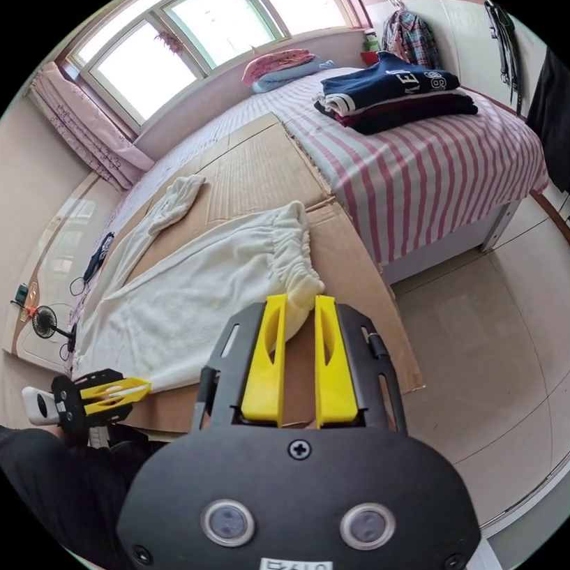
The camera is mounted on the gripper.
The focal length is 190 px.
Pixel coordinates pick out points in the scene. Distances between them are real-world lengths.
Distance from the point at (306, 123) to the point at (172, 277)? Around 58.6 cm, point to point.
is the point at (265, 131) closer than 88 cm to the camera Yes.
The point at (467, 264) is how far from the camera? Roughly 67.2 cm from the viewpoint.
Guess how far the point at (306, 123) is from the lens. That's 49.8 cm.
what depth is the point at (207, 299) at The point at (207, 299) sits about 28.6 cm away.
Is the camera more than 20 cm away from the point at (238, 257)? Yes.
